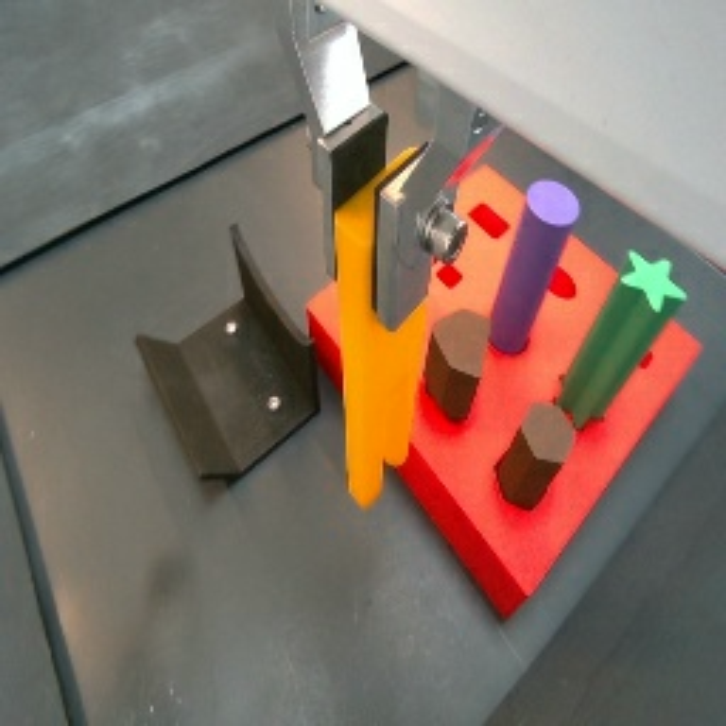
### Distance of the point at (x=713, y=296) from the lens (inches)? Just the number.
17.5

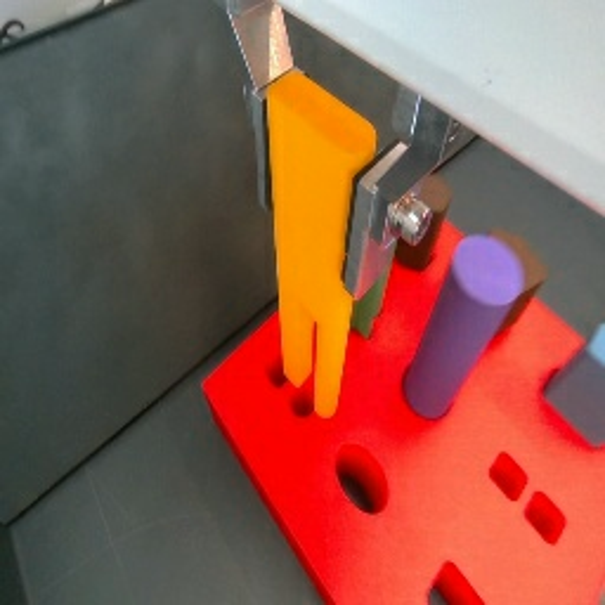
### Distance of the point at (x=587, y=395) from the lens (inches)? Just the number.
8.9

